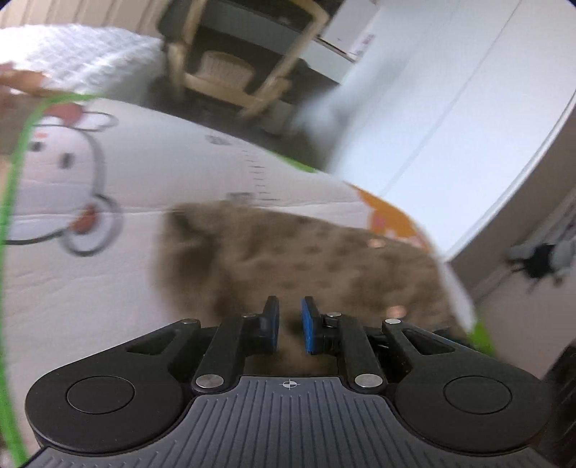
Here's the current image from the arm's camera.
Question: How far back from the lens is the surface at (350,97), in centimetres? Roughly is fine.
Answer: roughly 126 centimetres

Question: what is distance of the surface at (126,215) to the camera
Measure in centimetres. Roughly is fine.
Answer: roughly 22 centimetres

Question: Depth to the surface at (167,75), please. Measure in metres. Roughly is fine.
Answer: roughly 0.75 metres

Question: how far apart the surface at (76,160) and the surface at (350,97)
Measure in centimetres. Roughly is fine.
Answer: roughly 135 centimetres

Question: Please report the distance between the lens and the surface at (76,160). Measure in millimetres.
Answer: roughly 206 millimetres

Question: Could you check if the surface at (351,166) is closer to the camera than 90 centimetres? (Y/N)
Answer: N

